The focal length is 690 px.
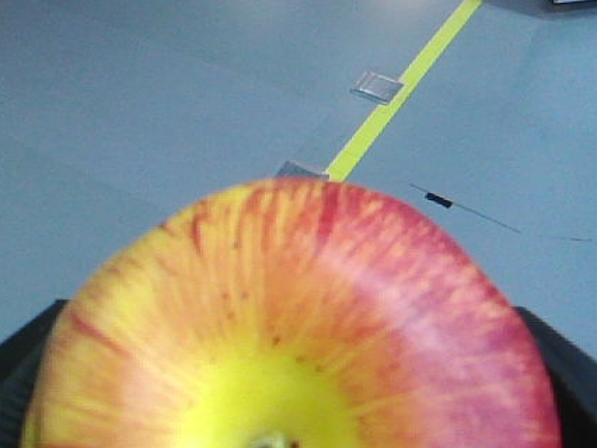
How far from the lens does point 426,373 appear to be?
0.286 ft

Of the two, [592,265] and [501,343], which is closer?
[501,343]

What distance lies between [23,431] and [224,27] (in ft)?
7.11

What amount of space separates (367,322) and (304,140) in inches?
67.65

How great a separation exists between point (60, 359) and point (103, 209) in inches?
62.17

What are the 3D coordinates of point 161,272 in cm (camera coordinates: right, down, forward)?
(-1.9, 0.7, 9.4)

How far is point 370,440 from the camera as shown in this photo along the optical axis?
85 millimetres

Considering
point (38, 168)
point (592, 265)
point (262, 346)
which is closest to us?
point (262, 346)

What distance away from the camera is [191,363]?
8.8 cm

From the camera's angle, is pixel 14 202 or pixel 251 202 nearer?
pixel 251 202

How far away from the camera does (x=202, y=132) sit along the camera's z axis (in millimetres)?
1806

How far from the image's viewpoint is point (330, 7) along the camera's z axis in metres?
2.24

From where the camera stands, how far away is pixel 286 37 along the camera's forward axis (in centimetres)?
212.1

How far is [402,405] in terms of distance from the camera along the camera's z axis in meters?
0.09

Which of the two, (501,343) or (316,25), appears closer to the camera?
(501,343)

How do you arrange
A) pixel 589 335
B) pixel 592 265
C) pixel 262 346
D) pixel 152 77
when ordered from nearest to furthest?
pixel 262 346, pixel 589 335, pixel 592 265, pixel 152 77

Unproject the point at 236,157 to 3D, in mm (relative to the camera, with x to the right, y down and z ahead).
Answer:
(-159, -168, 1743)

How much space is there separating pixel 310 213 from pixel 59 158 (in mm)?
1740

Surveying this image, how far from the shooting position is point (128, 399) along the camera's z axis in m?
0.09

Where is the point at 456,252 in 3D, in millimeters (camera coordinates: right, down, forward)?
(22, 4, 100)

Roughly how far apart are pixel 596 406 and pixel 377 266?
0.106 ft

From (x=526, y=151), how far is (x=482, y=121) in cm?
15.1

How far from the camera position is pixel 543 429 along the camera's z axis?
0.09 meters
